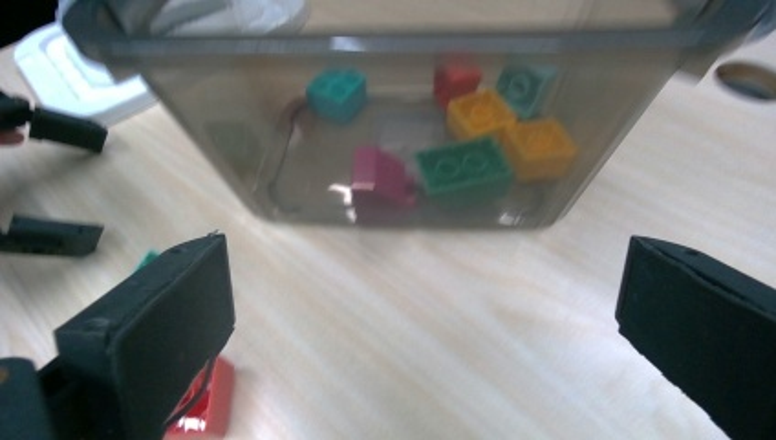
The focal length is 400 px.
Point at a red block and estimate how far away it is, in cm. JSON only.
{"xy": [456, 77], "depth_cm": 13.6}
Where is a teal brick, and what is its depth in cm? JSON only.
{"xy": [463, 169], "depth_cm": 18.5}
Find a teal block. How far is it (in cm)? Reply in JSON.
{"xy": [337, 87], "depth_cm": 14.4}
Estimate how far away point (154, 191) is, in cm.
26.8
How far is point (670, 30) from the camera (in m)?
0.116
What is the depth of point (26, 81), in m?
0.347
